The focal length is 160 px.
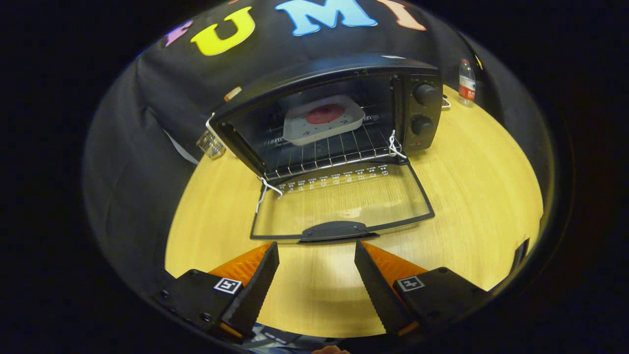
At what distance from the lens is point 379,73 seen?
138mm

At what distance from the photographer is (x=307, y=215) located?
26.3 cm

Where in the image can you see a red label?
(466,83)

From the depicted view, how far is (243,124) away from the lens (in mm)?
232

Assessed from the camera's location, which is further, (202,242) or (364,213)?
(202,242)

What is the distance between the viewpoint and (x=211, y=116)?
0.581 m

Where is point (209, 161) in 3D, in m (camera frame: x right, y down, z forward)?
(-0.471, -0.093, 0.553)

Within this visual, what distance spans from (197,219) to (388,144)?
1.758ft

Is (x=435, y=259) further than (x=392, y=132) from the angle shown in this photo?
No

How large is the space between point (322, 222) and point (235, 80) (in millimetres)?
712

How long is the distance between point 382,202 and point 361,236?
0.071 meters

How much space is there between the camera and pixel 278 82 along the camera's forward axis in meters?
0.176

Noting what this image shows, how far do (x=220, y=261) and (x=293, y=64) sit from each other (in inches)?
30.20

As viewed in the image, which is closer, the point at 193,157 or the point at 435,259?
the point at 435,259

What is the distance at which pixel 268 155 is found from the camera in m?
0.302

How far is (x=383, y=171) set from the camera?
0.889 ft

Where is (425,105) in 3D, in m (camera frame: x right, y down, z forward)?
(0.153, -0.122, 0.163)

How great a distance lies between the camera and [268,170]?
0.961ft

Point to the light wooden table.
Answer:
[471, 197]
